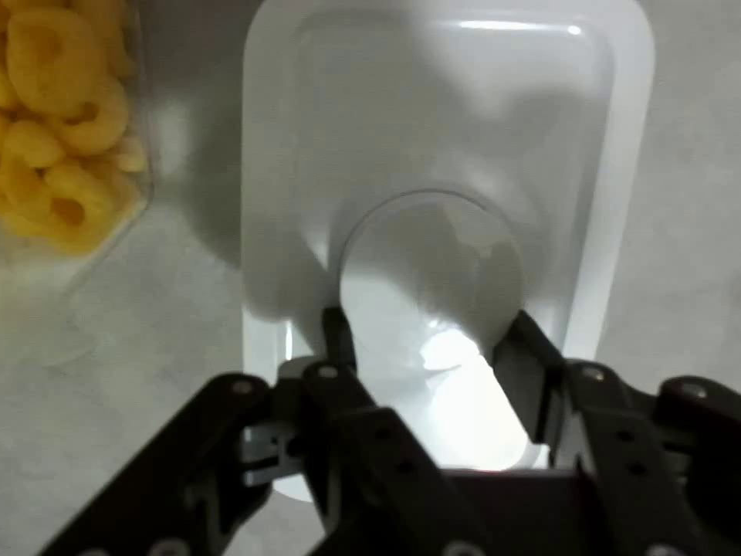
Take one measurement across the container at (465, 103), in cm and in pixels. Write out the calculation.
Physical size ≈ 10.8 cm
Edges: (241, 230), (620, 235)
Apparent size = √((620 - 241)² + (235 - 230)²) = 379 px
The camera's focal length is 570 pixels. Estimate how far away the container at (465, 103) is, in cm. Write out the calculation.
Distance = focal length × physical size / apparent size = 570 × 10.8 / 379 = 16.2 cm
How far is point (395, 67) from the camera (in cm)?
14.4
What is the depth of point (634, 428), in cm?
9.8
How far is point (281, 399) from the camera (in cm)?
12.2
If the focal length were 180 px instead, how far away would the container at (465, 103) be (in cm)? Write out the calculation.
Distance = focal length × physical size / apparent size = 180 × 10.8 / 379 = 5.1 cm
